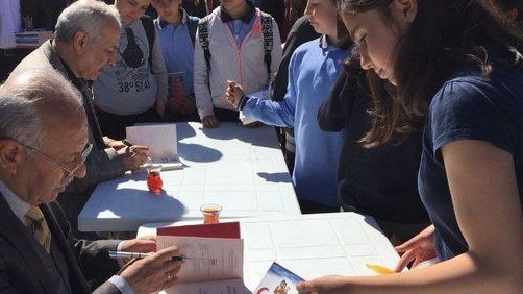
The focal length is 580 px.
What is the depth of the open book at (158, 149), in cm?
305.5
